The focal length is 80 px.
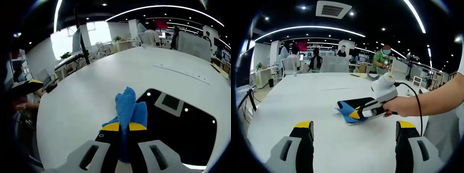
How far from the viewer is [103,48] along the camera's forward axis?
3498mm

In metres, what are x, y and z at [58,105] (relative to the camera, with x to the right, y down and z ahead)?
(-0.228, 0.065, 0.210)

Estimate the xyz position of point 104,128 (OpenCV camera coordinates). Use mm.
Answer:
(-19, 49, 82)

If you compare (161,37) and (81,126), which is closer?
(81,126)

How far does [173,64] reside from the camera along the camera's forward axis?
0.309 metres

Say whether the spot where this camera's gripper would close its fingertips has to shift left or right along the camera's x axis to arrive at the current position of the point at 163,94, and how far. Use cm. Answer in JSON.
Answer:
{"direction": "right", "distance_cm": 9.8}

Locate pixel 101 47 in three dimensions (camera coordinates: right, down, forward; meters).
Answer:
(-0.952, -2.113, 3.398)

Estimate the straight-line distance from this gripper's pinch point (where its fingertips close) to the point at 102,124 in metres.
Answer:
0.048

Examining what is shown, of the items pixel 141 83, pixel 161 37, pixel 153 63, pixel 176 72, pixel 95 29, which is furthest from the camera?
pixel 95 29

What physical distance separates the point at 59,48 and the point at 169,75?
14.469ft

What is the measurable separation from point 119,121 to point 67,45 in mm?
4407

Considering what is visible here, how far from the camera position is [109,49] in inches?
147.50

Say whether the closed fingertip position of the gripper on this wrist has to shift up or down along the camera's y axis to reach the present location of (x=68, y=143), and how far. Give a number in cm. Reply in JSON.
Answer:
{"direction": "down", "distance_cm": 6.5}

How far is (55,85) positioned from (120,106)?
0.478 meters

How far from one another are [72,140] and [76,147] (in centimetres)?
2.1

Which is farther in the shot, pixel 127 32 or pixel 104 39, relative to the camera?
pixel 127 32

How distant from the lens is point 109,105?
18.1 centimetres

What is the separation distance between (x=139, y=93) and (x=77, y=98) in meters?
0.196

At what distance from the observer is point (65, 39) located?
8.420ft

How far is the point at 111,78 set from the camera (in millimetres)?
283

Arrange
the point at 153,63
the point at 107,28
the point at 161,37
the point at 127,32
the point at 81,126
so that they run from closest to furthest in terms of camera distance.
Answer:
the point at 81,126, the point at 153,63, the point at 161,37, the point at 107,28, the point at 127,32

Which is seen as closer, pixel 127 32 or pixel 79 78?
pixel 79 78

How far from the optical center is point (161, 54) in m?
0.463

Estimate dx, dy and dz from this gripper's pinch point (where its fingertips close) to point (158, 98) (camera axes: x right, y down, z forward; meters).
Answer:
(0.079, -0.032, 0.034)

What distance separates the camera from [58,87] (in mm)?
340

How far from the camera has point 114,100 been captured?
0.622 feet

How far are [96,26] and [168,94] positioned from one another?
5.310 meters
